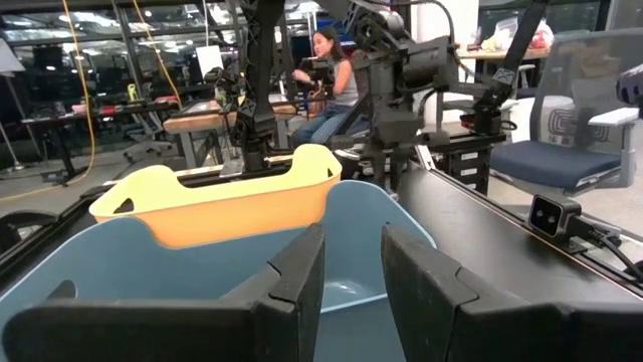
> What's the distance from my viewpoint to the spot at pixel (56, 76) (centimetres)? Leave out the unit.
357.0
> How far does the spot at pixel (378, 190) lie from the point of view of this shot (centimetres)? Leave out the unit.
31.4
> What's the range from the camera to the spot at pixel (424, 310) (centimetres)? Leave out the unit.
7.1
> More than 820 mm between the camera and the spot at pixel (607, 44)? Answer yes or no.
yes
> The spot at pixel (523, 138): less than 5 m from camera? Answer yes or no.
yes
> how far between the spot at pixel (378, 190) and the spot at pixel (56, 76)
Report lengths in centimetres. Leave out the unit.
460.2
